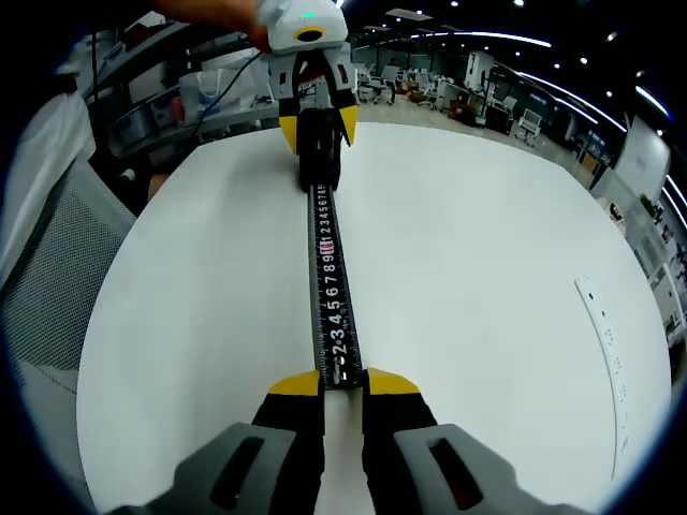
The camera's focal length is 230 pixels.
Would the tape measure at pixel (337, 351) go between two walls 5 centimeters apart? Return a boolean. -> True
